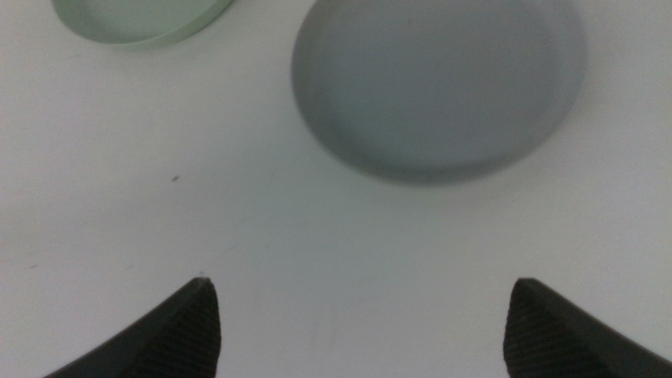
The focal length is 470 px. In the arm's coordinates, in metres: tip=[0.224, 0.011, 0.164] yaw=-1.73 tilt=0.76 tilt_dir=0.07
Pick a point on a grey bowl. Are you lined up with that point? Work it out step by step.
Grey bowl: at (438, 85)
Where the gripper would land if it went straight down: (409, 355)
Error right in the image ≈ 0.030 m
Error up in the image ≈ 0.168 m
Image right, in the arm's axes = (cos(yaw), sin(yaw)) = (cos(-1.73), sin(-1.73)) = (-0.159, -0.987)
Image up, in the arm's axes = (-sin(yaw), cos(yaw)) = (0.987, -0.159)
Move = error right × image right + error up × image up = 0.030 × (-0.159, -0.987) + 0.168 × (0.987, -0.159) = (0.161, -0.056) m
Target = tip + move = (0.224, 0.011) + (0.161, -0.056) = (0.385, -0.045) m
Distance to move = √(0.161² + (-0.056)²) = 0.170 m
Lined up (within 0.02 m)? 0.170 ≥ 0.02, so no
